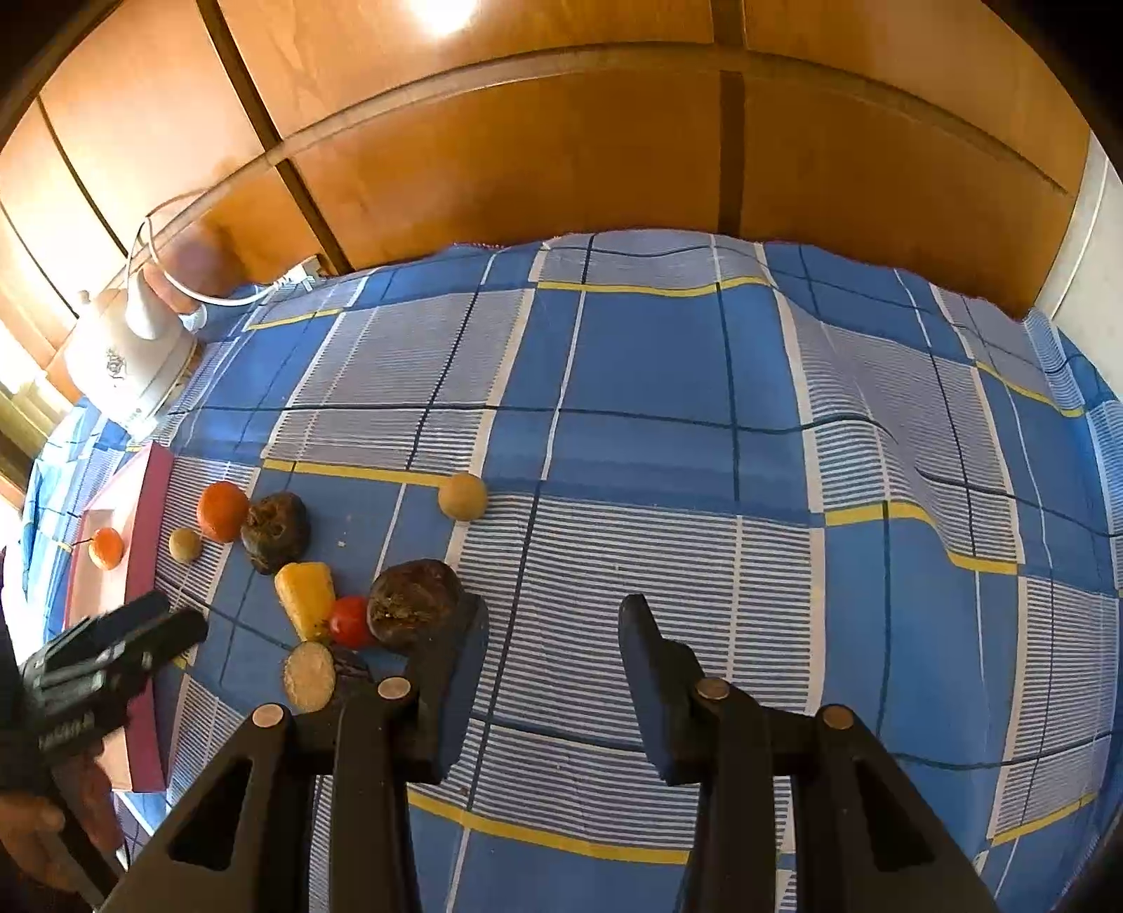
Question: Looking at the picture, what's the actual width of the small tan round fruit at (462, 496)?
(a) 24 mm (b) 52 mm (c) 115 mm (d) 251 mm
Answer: (a) 24 mm

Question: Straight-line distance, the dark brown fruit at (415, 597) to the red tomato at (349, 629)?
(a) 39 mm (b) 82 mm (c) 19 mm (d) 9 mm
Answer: (a) 39 mm

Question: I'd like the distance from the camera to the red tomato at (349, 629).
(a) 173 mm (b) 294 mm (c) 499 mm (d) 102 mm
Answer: (a) 173 mm

